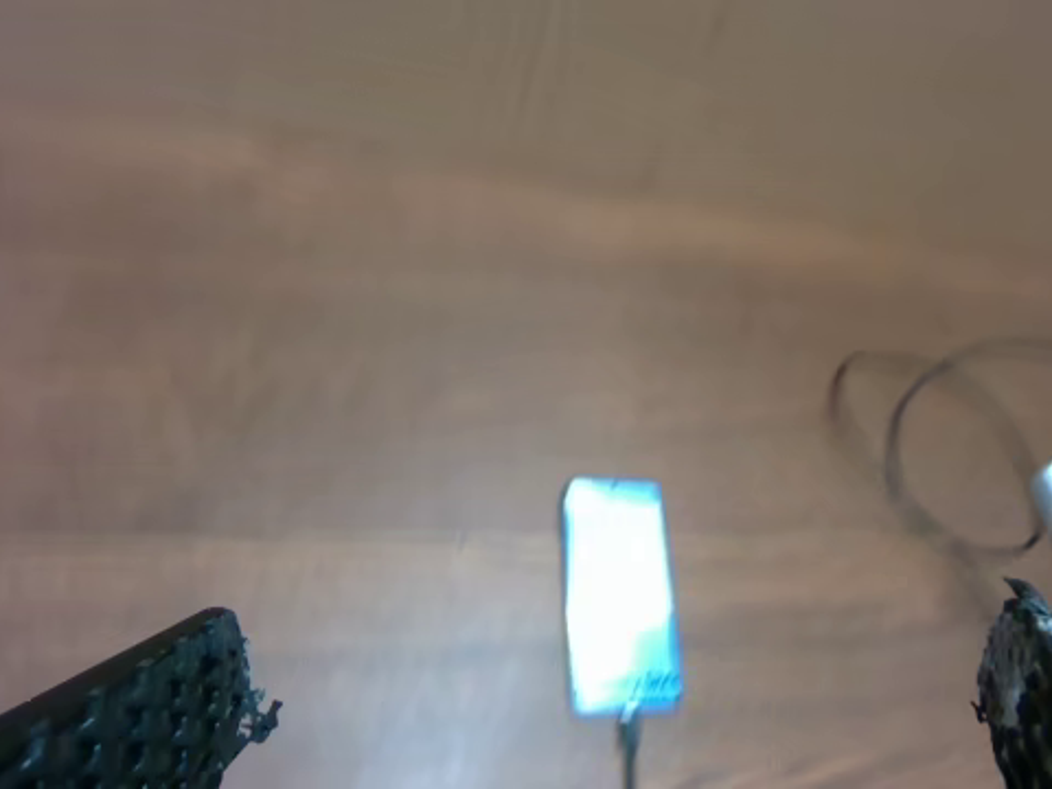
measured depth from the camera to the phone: 500 mm
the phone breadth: 78 mm
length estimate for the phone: 162 mm
